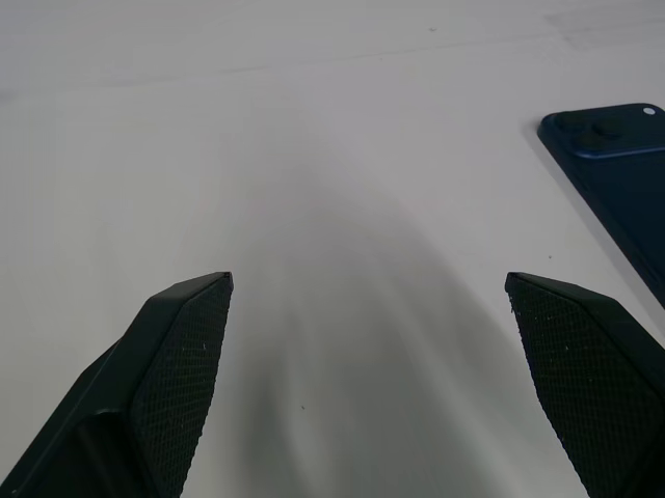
Q: At what distance from the camera does the spot at (595, 214) appear?
[a] 10.4 centimeters
[b] 18.7 centimeters
A: b
Q: Please determine how far apart the spot at (567, 130) and the spot at (488, 482) are.
[a] 36.0 centimeters
[b] 70.8 centimeters
[c] 18.3 centimeters
A: c
Q: Tell me the distance from the viewpoint to the spot at (488, 482).
[a] 5.9 centimeters
[b] 11.6 centimeters
A: b
Q: Along the viewing direction, how far away is the spot at (361, 244)?
[a] 17.5 centimeters
[b] 33.4 centimeters
A: a
Q: depth check: the spot at (432, 283) vs the spot at (601, 173), which is farther
[a] the spot at (432, 283)
[b] the spot at (601, 173)
A: b
Q: Which is nearer to the camera, would you say: the spot at (369, 450) or the spot at (567, 130)?
[a] the spot at (369, 450)
[b] the spot at (567, 130)
A: a
Q: Find the distance between the spot at (601, 173) and the spot at (432, 283).
[a] 11.1 centimeters
[b] 6.3 centimeters
A: a
